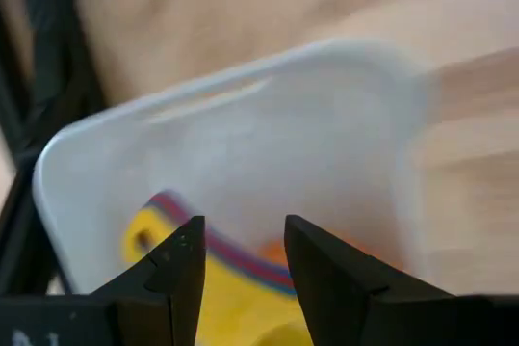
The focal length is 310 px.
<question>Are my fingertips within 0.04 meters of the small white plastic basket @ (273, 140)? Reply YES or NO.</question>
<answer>NO.</answer>
